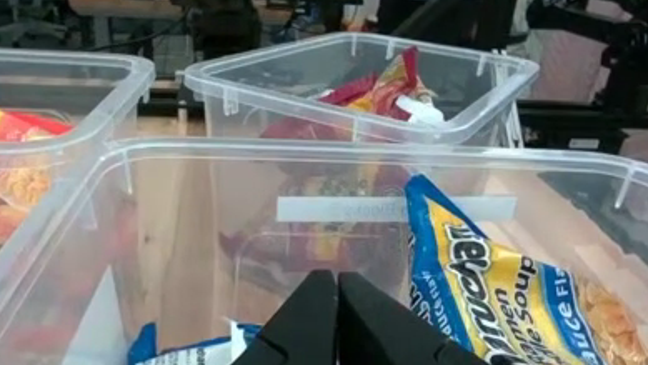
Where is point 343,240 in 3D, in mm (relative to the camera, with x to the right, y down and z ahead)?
(9, 29, 264)

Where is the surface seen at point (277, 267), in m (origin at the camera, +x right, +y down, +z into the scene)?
(-0.025, 0.044, 0.275)

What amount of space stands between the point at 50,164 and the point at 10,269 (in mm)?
80

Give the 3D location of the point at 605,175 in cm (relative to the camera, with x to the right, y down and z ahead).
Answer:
(13.5, -0.3, 27.0)

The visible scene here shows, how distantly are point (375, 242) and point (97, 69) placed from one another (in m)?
0.24

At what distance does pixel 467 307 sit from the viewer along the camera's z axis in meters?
0.22

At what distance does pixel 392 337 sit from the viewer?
0.07 metres

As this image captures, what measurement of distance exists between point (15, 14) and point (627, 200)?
518.8cm

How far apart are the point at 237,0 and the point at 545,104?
55.7 cm

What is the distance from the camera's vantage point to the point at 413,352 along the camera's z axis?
0.07 m

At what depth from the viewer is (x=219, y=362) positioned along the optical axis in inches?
9.13

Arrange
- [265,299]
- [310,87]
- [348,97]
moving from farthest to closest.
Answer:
1. [310,87]
2. [348,97]
3. [265,299]

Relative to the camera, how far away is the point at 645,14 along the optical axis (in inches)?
32.41

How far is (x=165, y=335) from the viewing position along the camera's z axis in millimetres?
267

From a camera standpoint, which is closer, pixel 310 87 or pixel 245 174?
pixel 245 174

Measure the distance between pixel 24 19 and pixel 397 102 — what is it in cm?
505.5

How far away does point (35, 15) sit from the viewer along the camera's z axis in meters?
4.48

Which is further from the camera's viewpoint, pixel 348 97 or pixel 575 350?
pixel 348 97

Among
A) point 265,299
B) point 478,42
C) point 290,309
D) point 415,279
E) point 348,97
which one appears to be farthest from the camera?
point 478,42

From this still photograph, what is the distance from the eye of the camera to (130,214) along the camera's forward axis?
0.805ft

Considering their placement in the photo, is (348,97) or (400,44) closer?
(348,97)

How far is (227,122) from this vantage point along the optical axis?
0.34 m

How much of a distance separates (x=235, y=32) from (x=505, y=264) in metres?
0.42
